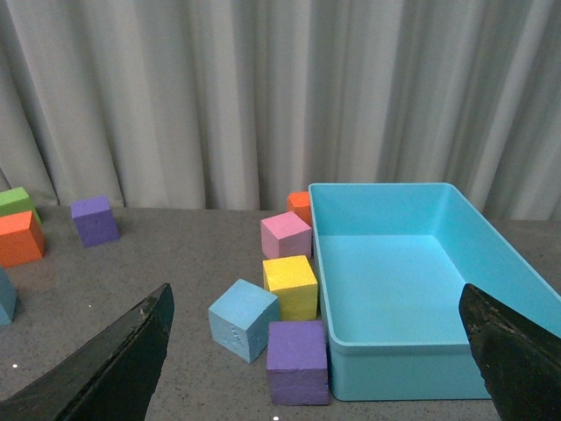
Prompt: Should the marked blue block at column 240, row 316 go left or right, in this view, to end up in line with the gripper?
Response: right

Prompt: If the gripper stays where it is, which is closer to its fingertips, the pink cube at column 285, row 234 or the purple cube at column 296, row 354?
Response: purple cube

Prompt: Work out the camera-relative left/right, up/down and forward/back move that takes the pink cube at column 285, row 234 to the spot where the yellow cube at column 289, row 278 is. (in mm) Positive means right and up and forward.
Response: +4, -51, -84

